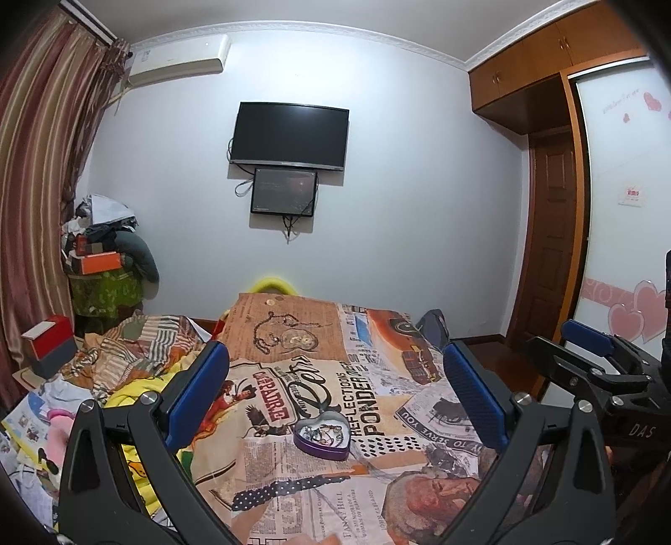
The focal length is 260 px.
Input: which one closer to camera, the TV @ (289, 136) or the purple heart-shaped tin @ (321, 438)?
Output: The purple heart-shaped tin, by the look of it.
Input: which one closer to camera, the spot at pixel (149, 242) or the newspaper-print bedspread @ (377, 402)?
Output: The newspaper-print bedspread @ (377, 402), by the look of it.
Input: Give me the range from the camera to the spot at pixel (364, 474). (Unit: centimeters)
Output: I'd estimate 31.3 centimeters.
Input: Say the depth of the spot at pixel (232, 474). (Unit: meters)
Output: It's about 0.315 meters away.
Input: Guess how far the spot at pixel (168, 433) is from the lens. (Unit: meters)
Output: Its depth is about 0.060 meters.
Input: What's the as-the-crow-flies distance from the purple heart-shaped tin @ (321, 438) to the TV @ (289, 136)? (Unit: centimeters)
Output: That's roughly 159.8 centimeters.
